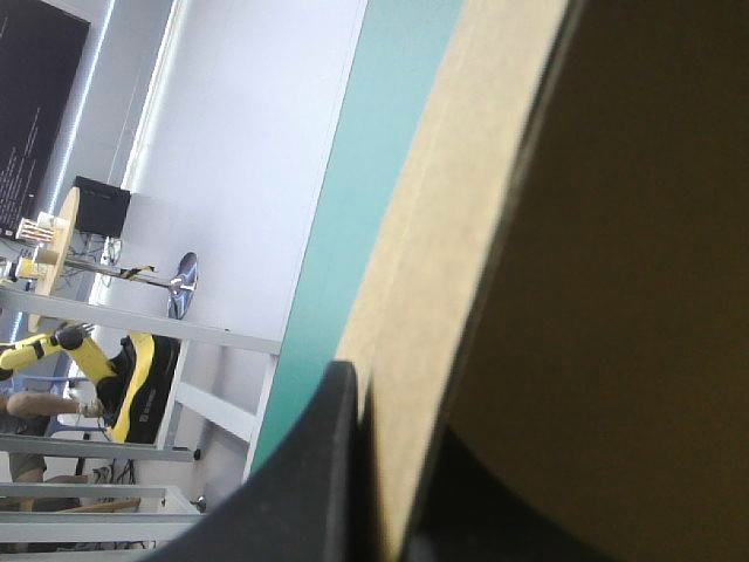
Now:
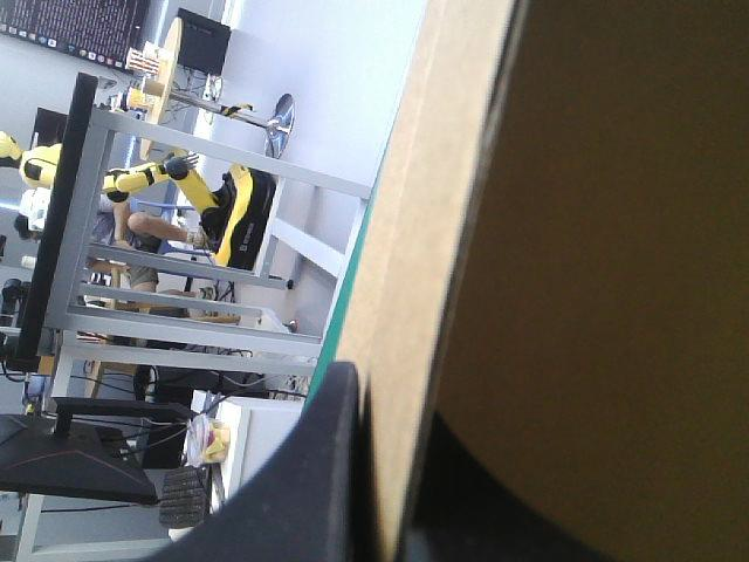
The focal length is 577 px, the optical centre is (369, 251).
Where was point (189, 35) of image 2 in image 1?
[86, 202]
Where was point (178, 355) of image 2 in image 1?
[66, 556]
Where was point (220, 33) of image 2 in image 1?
[120, 197]
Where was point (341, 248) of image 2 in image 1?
[252, 409]
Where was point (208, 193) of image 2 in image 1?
[105, 361]
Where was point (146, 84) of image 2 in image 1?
[39, 253]
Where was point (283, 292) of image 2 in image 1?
[190, 464]
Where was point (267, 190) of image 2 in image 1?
[170, 352]
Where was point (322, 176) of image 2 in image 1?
[229, 335]
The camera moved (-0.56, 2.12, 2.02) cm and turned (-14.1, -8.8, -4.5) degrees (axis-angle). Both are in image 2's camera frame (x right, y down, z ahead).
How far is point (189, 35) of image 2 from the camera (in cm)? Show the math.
In image 1: (86, 202)
Lens distortion: small
Without the rotation = (86, 202) rotated by (14.1, 8.8, 4.5) degrees = (187, 41)
Parallax in y = 41 - 35 = 6 px, too small to triangulate
Depth ≈ 354.8 cm
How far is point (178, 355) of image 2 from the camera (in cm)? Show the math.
In image 1: (66, 556)
Lens distortion: small
Without the rotation = (66, 556) rotated by (14.1, 8.8, 4.5) degrees = (177, 362)
Parallax in y = 362 - 355 = 7 px, too small to triangulate
Depth ≈ 149.7 cm
